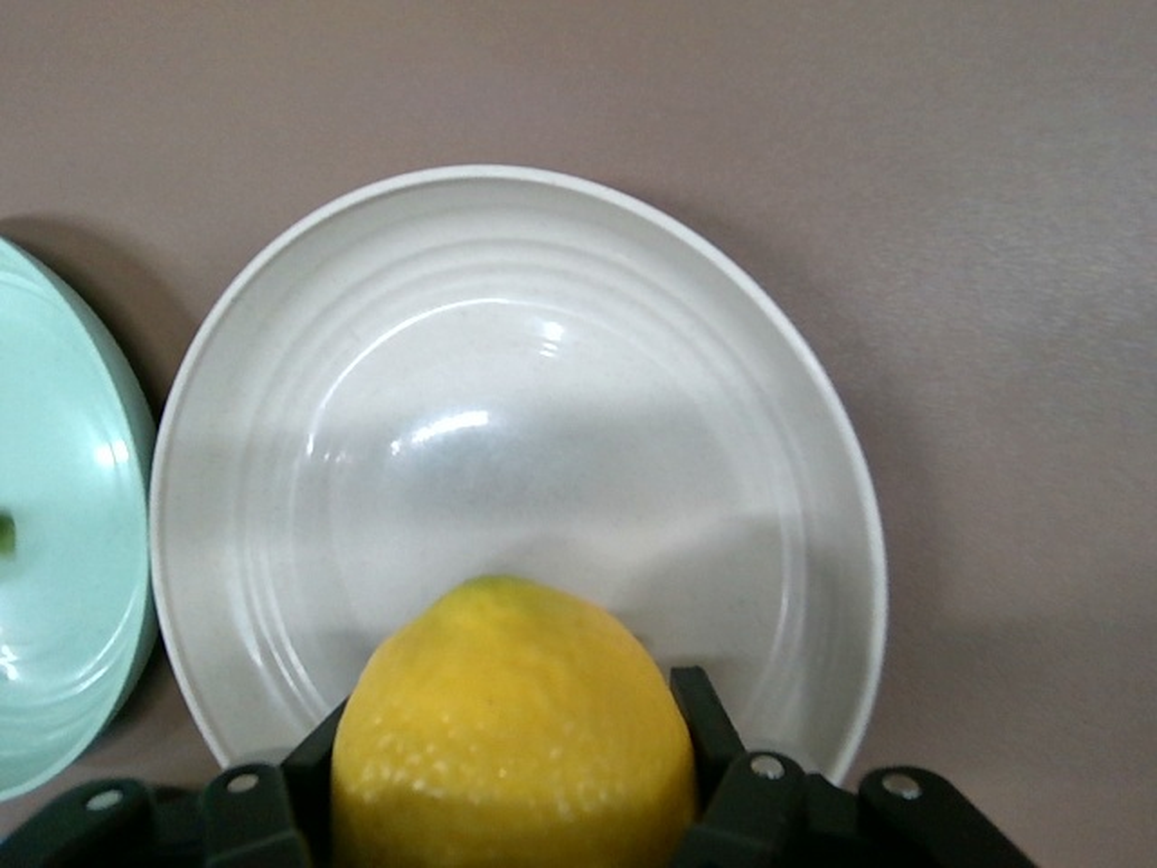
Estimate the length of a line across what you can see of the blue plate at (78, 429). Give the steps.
True span ≈ 14.9 cm
Opposite edges: (77, 297), (77, 756)
Span in the image = 756 - 297 = 459 px
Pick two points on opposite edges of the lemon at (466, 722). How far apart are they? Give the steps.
True span ≈ 5.9 cm
Opposite edges: (340, 722), (682, 722)
Span in the image = 682 - 340 = 342 px
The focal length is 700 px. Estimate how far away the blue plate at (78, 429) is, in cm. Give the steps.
Distance from the camera = focal length * true span / span in the image = 700 * 14.9 / 459 = 22.7 cm
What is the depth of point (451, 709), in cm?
11.0
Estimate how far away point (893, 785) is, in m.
0.103
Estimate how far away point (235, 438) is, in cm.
20.0
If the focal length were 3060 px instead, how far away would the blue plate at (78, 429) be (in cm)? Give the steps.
Distance from the camera = focal length * true span / span in the image = 3060 * 14.9 / 459 = 99.3 cm
